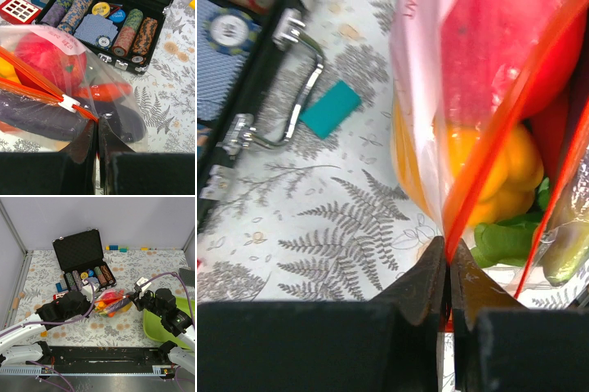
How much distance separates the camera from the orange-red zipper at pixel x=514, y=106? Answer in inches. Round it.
4
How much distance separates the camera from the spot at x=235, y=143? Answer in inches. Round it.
12
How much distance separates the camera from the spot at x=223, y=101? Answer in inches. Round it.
12
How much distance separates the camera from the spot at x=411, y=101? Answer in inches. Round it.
5
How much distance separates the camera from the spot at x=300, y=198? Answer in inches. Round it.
13
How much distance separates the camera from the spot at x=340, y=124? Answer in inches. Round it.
13
